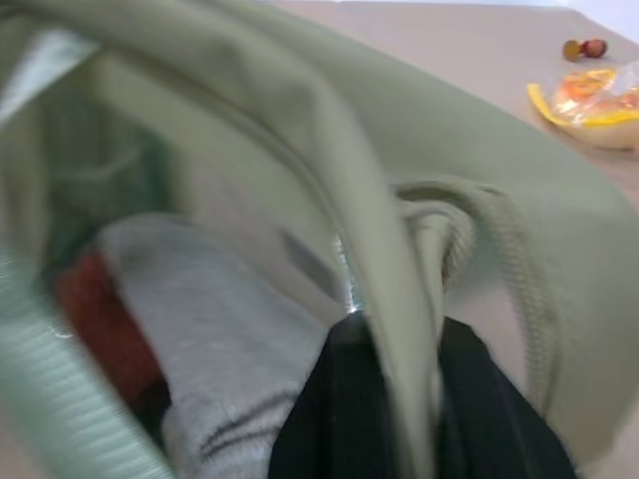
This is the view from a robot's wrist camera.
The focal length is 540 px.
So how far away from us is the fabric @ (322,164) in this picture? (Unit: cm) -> 9.8 cm
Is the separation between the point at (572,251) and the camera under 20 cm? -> Yes
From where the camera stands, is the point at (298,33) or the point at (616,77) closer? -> The point at (298,33)
